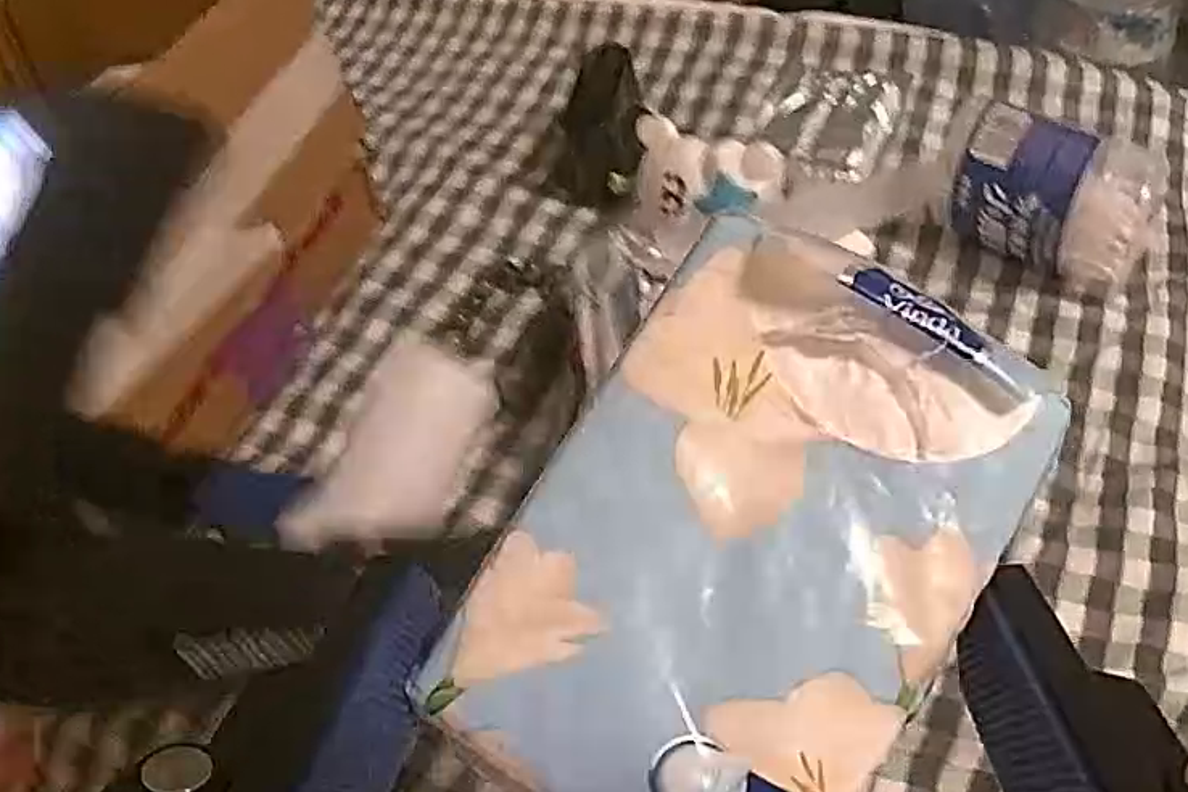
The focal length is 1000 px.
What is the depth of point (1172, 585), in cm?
27.5
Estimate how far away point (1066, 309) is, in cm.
36.8
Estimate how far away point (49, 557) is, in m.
0.12
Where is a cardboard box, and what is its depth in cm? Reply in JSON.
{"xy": [266, 235], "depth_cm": 36.5}
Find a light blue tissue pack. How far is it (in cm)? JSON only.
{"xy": [731, 585], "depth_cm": 10.9}
